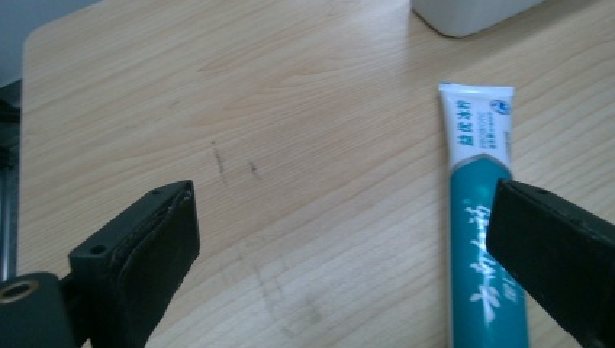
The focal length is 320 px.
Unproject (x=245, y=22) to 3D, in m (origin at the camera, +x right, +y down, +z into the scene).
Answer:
(-0.058, -0.143, 0.296)

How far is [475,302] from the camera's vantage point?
5.37 inches

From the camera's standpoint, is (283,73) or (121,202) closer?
(121,202)

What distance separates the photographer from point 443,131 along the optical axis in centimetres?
20.8

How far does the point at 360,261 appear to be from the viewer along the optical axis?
0.578 feet

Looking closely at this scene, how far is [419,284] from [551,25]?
0.222m

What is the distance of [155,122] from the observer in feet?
0.833

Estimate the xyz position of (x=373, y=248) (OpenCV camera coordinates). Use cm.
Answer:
(3.7, 4.2, 17.8)

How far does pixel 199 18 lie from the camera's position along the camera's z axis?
0.311 meters

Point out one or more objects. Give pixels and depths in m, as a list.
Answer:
- tube (479, 196): 0.159 m

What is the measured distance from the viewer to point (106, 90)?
28.2 cm

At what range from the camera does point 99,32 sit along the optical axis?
328mm

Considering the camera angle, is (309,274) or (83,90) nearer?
(309,274)

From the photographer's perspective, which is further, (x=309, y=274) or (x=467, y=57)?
(x=467, y=57)

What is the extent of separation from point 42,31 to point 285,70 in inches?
11.65

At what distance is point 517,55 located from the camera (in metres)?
0.226

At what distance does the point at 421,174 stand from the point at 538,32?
5.98 inches

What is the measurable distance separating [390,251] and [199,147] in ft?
0.504
